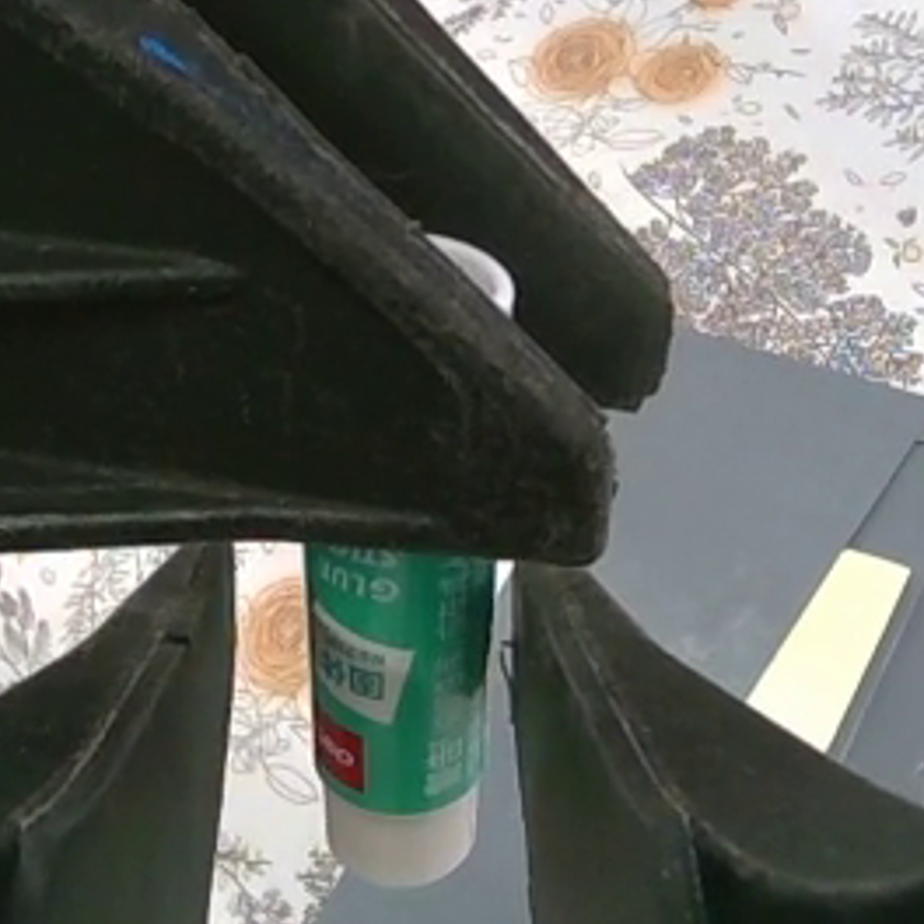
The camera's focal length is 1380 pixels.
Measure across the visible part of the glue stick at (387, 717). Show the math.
Real size ≈ 1.8 cm
Opposite edges: (316, 717), (484, 717)
Apparent size = 484 − 316 = 168 px
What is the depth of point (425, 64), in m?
0.123
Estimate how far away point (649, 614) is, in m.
0.391
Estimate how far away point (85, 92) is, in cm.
10.1
